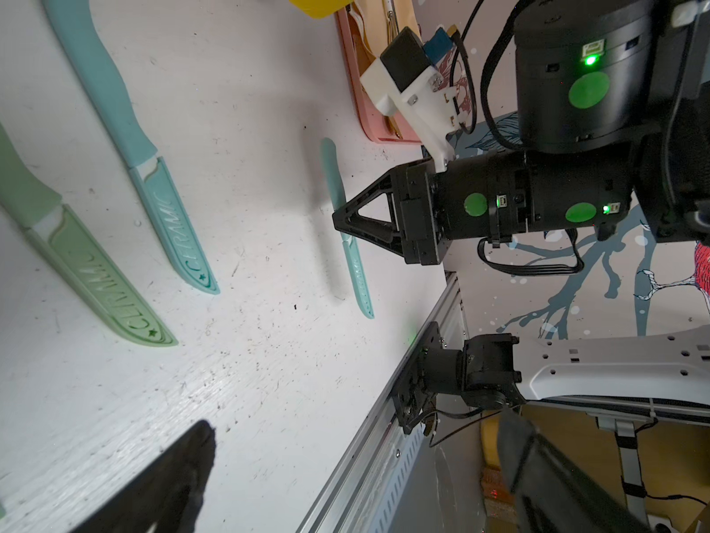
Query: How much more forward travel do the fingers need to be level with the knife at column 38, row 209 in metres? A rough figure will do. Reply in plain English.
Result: 0.07 m more.
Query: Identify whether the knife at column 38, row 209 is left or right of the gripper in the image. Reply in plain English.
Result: Left, I think.
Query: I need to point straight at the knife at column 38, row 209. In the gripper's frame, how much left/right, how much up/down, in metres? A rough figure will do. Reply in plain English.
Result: It's 0.15 m left and 0.05 m up.
